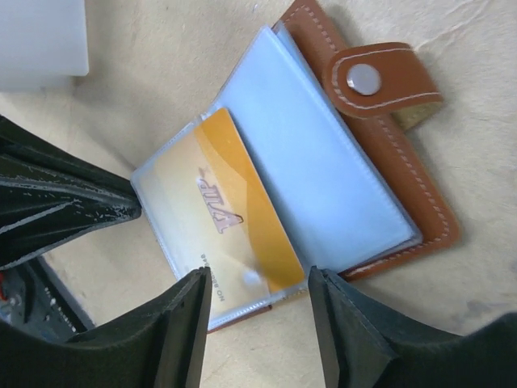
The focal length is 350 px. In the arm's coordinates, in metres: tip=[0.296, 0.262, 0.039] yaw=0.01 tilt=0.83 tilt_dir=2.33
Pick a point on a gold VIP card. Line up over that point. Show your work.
Gold VIP card: at (213, 218)
Spot straight below the gripper: (270, 256)
Offset right in the picture ≈ -0.031 m
Offset up in the picture ≈ 0.012 m
Picture right, in the arm's axes = (cos(yaw), sin(yaw)) = (cos(0.01), sin(0.01)) = (1.000, 0.010)
Picture up, in the arm's axes = (-sin(yaw), cos(yaw)) = (-0.010, 1.000)
Move = offset right · picture right + offset up · picture up = -0.031 · (1.000, 0.010) + 0.012 · (-0.010, 1.000) = (-0.031, 0.012) m
Goal = tip + move = (0.296, 0.262) + (-0.031, 0.012) = (0.265, 0.274) m
Length of the move = √((-0.031)² + 0.012²) = 0.033 m
Lined up before moving (within 0.02 m)? 0.033 ≥ 0.02, so no
